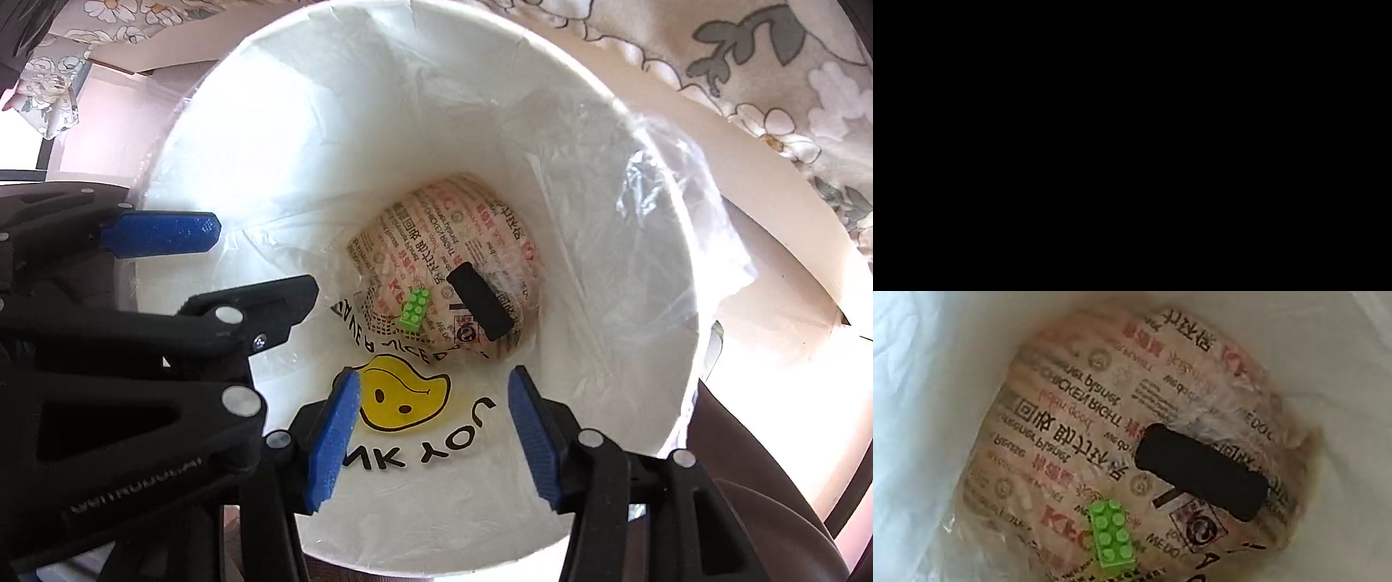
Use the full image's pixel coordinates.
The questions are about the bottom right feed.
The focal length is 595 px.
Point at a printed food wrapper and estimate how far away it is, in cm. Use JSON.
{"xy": [1092, 406], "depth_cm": 36.8}
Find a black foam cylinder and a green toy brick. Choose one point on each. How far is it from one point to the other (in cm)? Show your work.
Black foam cylinder: at (1203, 479), depth ≈ 37.5 cm
Green toy brick: at (1111, 538), depth ≈ 38.0 cm
Gap across the image ≈ 7.0 cm
Depth gap = 38.0 − 37.5 = 0.5 cm
Distance = √(gap across the image² + depth gap²) = √(7.0² + 0.5²) = 7.0 cm
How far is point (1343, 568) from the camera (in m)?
0.27
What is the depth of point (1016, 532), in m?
0.35
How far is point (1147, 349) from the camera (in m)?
0.36
